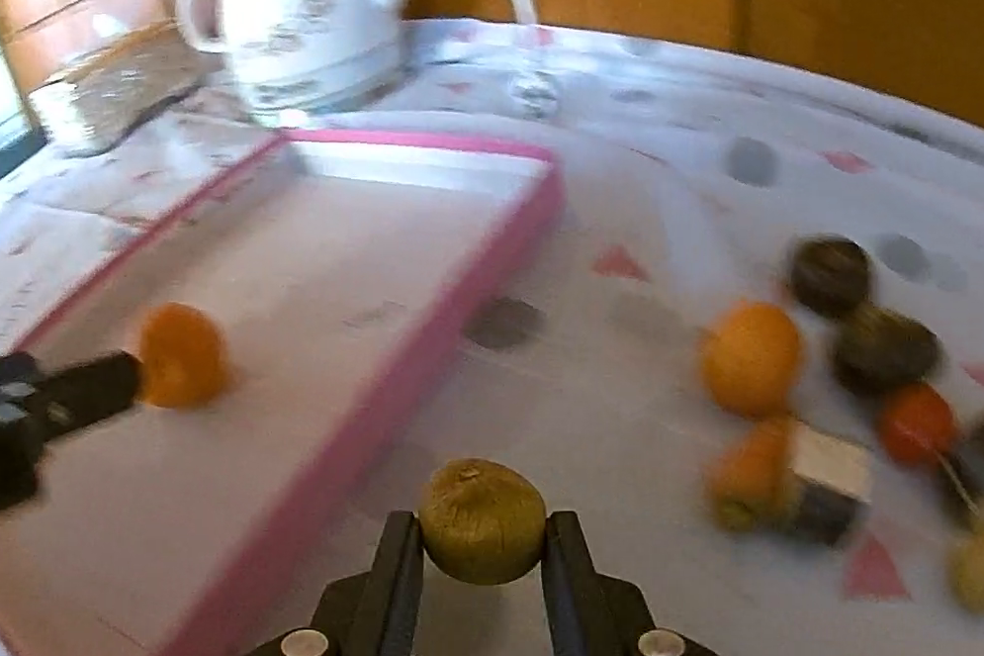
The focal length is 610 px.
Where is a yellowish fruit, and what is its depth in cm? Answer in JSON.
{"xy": [480, 516], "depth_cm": 10.7}
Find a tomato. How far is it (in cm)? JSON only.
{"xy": [914, 423], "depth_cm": 16.9}
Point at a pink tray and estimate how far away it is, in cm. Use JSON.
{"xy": [342, 258], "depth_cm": 28.6}
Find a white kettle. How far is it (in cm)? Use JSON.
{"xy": [309, 8], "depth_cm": 38.7}
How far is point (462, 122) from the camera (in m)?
0.356
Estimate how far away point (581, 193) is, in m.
0.307
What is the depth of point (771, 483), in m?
0.161
